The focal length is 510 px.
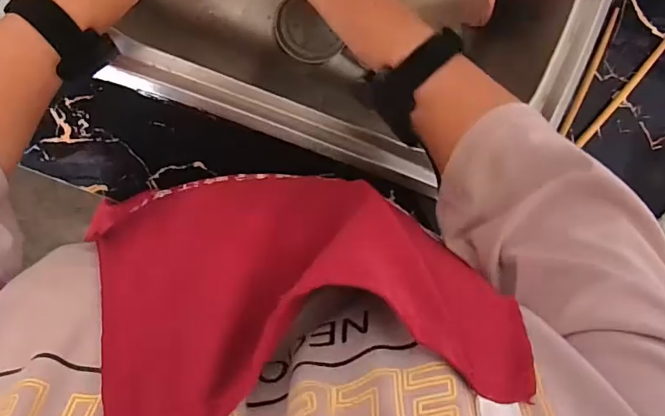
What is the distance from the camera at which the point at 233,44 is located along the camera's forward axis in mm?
535

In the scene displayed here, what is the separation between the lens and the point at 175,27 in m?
0.511

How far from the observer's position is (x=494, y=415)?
0.552 ft

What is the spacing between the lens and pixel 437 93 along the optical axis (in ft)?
1.071

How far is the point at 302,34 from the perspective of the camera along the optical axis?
533 millimetres

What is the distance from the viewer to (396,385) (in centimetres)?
17.6

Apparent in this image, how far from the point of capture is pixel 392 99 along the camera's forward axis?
0.391m

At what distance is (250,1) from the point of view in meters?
0.542

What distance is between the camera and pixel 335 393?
0.172 metres

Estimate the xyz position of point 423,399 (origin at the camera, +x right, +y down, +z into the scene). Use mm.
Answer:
(34, 68, 172)

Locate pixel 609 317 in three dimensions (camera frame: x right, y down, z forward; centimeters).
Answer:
(12.7, 5.0, 20.4)

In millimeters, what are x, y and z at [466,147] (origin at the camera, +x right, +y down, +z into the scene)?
(84, -36, 310)
